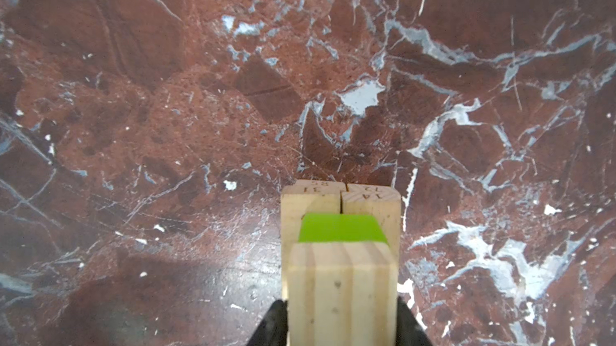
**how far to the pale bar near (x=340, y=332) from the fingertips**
22 mm

